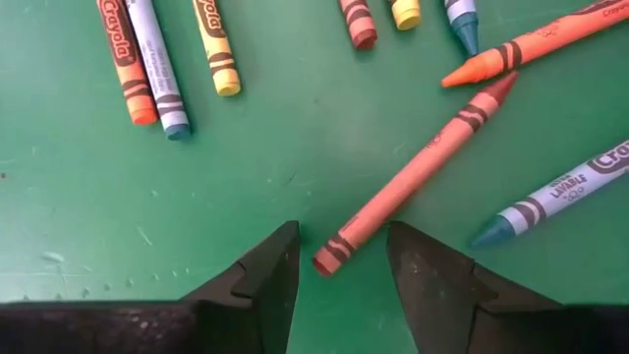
**After a top-bottom mirror of this image, would the orange crayon at <595, 23> sit in the left or right half?**
right

**Which vertical edge of the frame is the closest one to the orange crayon at <595, 23>, left or right?**
right

**If a tag for the gripper must sit beside it facing away from the yellow crayon at <226, 78>, should it go on the gripper's left or right side?**
right

